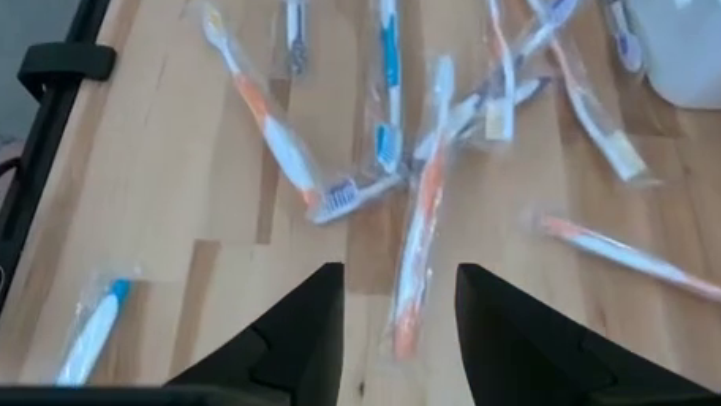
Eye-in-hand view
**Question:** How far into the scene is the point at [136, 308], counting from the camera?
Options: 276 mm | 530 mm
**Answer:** 276 mm

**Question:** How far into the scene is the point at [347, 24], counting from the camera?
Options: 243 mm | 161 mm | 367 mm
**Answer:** 367 mm

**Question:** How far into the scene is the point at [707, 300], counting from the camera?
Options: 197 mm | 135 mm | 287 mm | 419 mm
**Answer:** 287 mm

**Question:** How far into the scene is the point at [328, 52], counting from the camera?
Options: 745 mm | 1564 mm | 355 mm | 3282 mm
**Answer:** 355 mm

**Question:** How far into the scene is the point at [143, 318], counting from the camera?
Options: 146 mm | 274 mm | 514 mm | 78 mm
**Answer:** 274 mm

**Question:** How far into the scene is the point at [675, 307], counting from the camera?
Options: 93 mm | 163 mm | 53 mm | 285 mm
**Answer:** 285 mm

